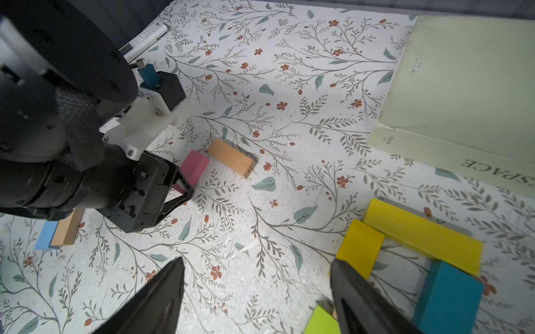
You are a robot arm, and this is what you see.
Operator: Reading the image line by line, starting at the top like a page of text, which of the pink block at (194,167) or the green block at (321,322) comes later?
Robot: the green block
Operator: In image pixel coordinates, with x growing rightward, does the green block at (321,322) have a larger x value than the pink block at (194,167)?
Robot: yes
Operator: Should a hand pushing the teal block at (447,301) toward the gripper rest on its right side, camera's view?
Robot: yes
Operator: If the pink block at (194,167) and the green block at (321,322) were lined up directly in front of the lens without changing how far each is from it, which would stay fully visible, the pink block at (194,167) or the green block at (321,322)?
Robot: the green block
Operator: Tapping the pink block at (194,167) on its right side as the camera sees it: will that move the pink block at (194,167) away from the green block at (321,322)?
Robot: yes
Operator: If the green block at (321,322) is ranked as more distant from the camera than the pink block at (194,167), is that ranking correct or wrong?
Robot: wrong
